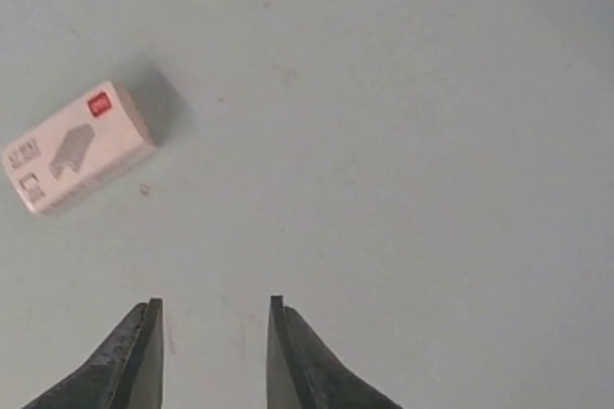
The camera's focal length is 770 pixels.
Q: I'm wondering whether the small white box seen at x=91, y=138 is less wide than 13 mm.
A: nope
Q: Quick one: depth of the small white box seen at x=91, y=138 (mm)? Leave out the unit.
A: 290
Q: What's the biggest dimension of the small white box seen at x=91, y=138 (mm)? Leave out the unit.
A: 56
